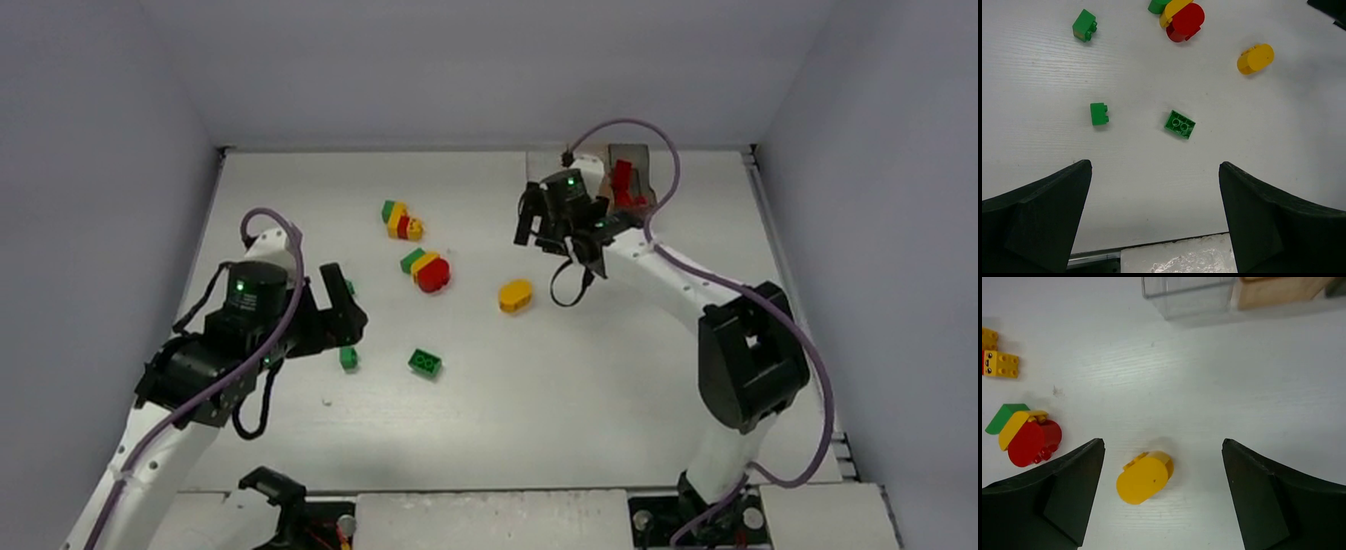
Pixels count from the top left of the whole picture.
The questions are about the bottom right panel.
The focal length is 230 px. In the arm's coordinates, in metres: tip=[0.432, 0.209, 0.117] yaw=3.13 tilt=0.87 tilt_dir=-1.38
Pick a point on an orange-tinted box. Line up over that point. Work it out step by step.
Orange-tinted box: at (1277, 291)
Going straight down, the gripper lands at: (1185, 430)
Offset right in the picture: about 0.089 m
Offset up in the picture: about 0.126 m
Picture right, in the arm's axes = (cos(yaw), sin(yaw)) = (cos(3.13), sin(3.13)) = (-1.000, 0.012)
Picture up, in the arm's axes = (-sin(yaw), cos(yaw)) = (-0.012, -1.000)
Move = offset right * picture right + offset up * picture up = 0.089 * (-1.000, 0.012) + 0.126 * (-0.012, -1.000) = (-0.091, -0.125) m
New position = tip + move = (0.432, 0.209) + (-0.091, -0.125) = (0.341, 0.084) m
Distance to move = sqrt((-0.091)^2 + (-0.125)^2) = 0.155 m
Lined up before moving (within 0.02 m)? 0.155 >= 0.02, so no
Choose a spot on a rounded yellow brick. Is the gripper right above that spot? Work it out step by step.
Rounded yellow brick: at (1144, 479)
Going straight down, the gripper lands at: (1185, 430)
Offset right in the picture: about -0.038 m
Offset up in the picture: about -0.048 m
Picture right, in the arm's axes = (cos(yaw), sin(yaw)) = (cos(3.13), sin(3.13)) = (-1.000, 0.012)
Picture up, in the arm's axes = (-sin(yaw), cos(yaw)) = (-0.012, -1.000)
Move = offset right * picture right + offset up * picture up = -0.038 * (-1.000, 0.012) + (-0.048) * (-0.012, -1.000) = (0.039, 0.048) m
New position = tip + move = (0.432, 0.209) + (0.039, 0.048) = (0.471, 0.257) m
Distance to move = sqrt(0.039^2 + 0.048^2) = 0.062 m
Lined up (within 0.02 m)? 0.062 >= 0.02, so no
